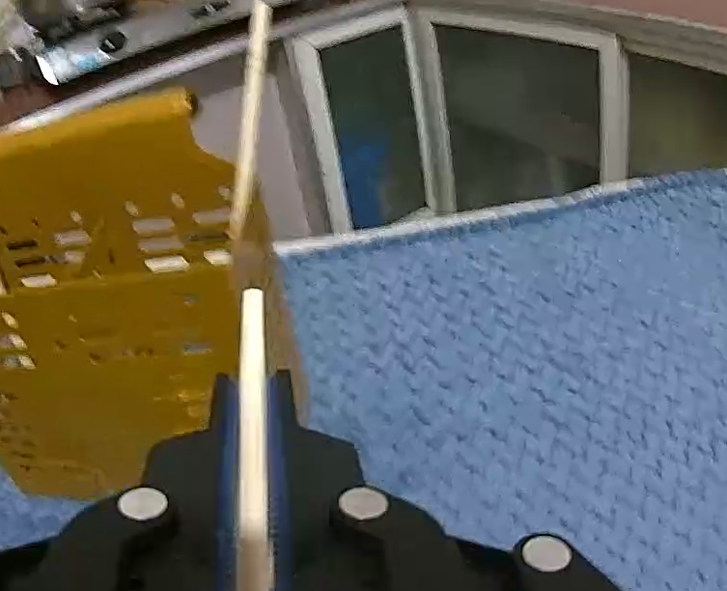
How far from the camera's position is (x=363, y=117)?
131.6 centimetres

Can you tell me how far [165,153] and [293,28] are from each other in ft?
3.262

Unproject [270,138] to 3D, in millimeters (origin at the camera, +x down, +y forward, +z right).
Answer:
(-346, 1270, -200)

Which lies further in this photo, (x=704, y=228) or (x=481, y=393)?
(x=704, y=228)

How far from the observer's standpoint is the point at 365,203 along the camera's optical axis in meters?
1.436

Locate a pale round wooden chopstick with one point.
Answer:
(252, 469)

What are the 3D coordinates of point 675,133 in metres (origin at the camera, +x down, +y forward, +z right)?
(-0.256, 0.902, 0.552)

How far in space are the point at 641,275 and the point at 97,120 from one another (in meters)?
0.315

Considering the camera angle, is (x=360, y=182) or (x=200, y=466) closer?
(x=200, y=466)

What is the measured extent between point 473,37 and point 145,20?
67.1 cm

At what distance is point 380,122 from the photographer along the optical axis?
53.17 inches

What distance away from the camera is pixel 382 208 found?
58.23 inches

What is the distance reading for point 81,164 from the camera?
23.4 cm

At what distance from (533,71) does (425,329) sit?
0.914 meters

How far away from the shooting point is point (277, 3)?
1.135 meters

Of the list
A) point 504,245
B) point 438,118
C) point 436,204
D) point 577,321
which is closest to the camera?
point 577,321

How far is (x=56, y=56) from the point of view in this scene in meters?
0.921

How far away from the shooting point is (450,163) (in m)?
1.440
